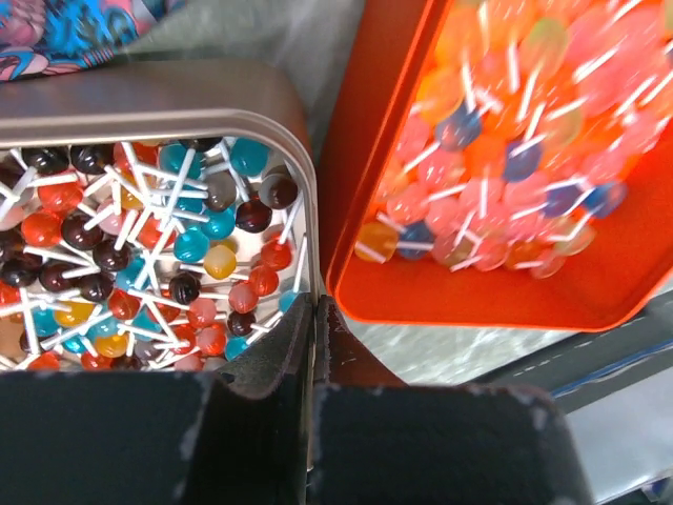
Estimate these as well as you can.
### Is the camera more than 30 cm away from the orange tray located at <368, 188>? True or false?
False

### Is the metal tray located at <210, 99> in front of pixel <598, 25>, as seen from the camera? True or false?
True

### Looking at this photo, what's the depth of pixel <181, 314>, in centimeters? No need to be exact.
20 cm

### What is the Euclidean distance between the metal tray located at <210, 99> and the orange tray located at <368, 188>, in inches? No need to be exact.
2 in

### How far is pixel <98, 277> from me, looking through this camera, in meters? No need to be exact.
0.18 m

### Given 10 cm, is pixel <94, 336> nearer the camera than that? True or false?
False

